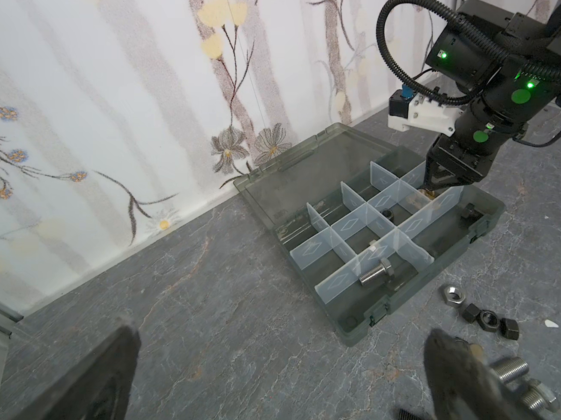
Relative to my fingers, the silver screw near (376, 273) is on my right.
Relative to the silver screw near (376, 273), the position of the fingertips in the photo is lower.
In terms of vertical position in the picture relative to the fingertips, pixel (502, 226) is further up.
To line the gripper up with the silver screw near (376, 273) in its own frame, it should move 142 mm to the right and 216 mm down.
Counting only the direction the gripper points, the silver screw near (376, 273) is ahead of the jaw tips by 245 mm.
